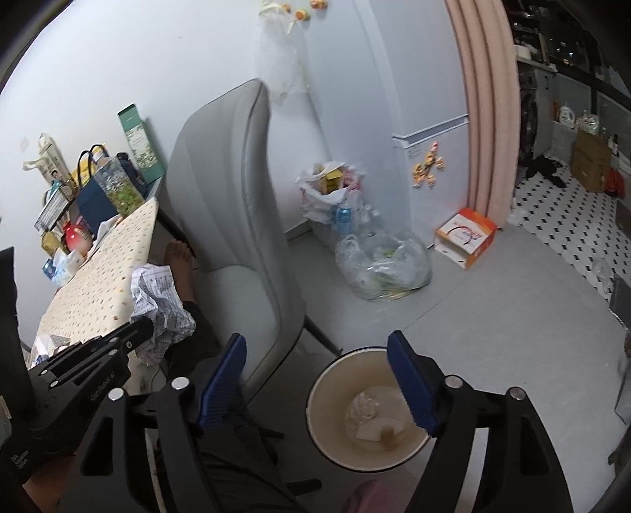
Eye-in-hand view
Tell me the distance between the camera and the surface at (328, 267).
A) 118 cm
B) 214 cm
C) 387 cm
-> A)
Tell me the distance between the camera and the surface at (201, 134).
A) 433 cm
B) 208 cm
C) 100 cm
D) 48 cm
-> D)
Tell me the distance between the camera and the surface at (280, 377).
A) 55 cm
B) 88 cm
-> B)
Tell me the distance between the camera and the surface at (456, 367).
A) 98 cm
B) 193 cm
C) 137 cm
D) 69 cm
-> D)
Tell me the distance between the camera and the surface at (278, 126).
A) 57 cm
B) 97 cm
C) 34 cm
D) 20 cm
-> B)
